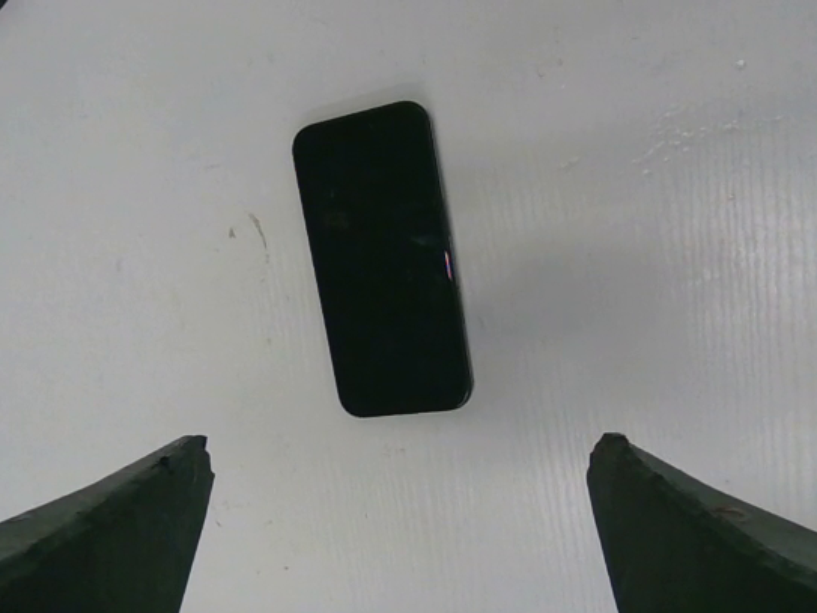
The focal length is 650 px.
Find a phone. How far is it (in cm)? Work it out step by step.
Pixel: (367, 172)
Edges: (357, 113), (411, 414)
Size in pixels = sqrt((411 - 357)^2 + (414 - 113)^2) = 306 px
Physical size ≈ 15.0 cm
Depth = focal length * physical size / size in pixels = 650 * 15.0 / 306 = 31.9 cm
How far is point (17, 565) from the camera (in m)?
0.08
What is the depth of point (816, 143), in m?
0.26
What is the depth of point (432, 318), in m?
0.32
